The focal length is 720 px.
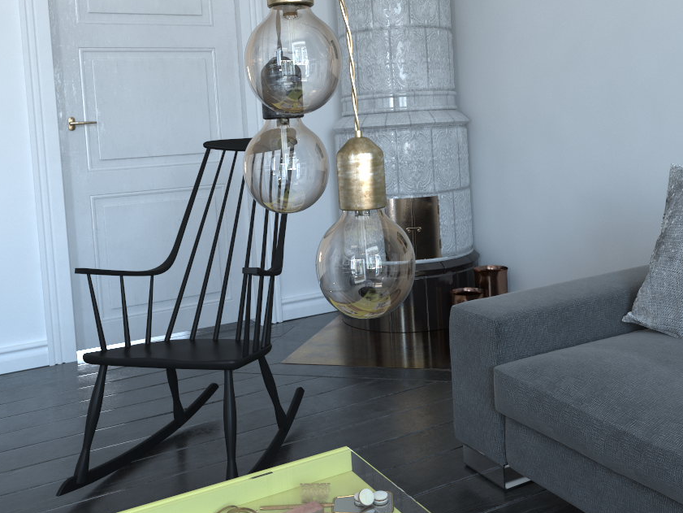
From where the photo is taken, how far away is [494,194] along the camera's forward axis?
3.68m

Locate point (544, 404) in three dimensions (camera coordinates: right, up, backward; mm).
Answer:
(486, -351, -1751)

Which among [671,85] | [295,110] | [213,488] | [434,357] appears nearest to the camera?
[295,110]

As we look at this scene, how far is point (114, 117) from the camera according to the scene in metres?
3.52

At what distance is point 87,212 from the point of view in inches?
139

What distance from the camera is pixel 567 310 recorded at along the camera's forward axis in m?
2.04

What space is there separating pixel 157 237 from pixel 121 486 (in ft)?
5.51

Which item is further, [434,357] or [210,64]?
[210,64]

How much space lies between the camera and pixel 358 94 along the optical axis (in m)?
3.56

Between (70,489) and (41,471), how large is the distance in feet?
0.92

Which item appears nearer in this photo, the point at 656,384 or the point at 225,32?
the point at 656,384

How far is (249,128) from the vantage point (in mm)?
3747

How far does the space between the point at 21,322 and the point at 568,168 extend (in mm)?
2605

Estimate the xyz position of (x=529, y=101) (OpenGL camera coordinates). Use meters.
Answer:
(0.90, 0.74, -3.32)

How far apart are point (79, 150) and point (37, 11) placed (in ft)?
2.19

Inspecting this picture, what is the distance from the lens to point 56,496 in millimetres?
2202

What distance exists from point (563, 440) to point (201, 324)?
2482 mm

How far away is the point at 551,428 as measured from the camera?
1.74m

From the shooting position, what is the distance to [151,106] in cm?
359

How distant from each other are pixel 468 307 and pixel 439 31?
1.93 meters

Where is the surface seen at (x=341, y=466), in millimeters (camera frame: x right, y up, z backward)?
(8, -3004, -10809)

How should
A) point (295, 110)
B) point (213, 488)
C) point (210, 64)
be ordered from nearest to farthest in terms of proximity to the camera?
point (295, 110), point (210, 64), point (213, 488)
